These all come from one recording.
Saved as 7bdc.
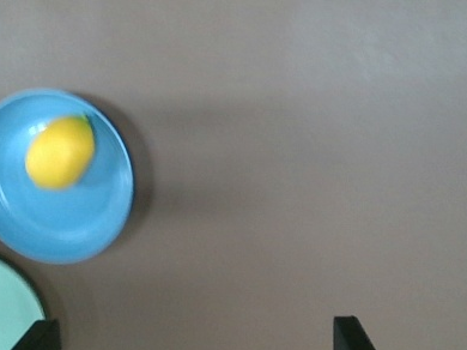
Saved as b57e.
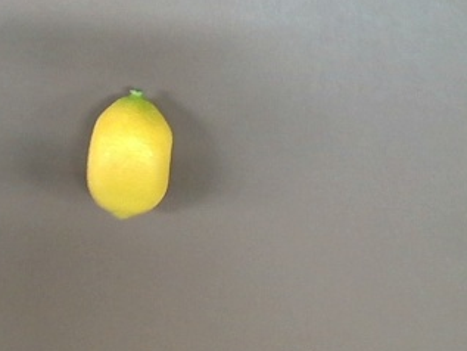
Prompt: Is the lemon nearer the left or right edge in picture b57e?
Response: left

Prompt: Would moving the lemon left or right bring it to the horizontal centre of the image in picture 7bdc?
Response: right

